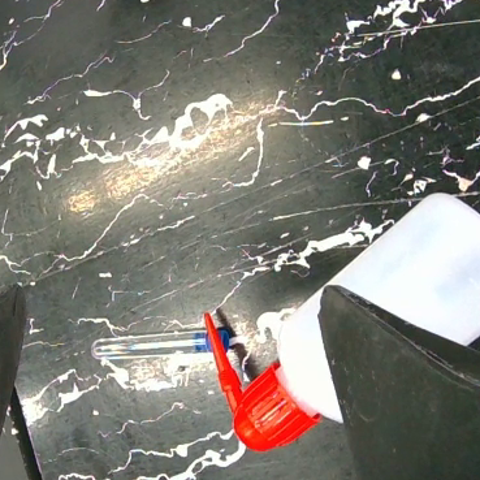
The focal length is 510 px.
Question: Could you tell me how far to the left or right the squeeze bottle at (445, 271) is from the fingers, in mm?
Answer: Taken left-right from the claw, the squeeze bottle at (445, 271) is located 114 mm to the right.

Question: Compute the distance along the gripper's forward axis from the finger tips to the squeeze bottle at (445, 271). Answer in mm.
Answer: For the fingertips to be even with the squeeze bottle at (445, 271), the arm must advance 41 mm.

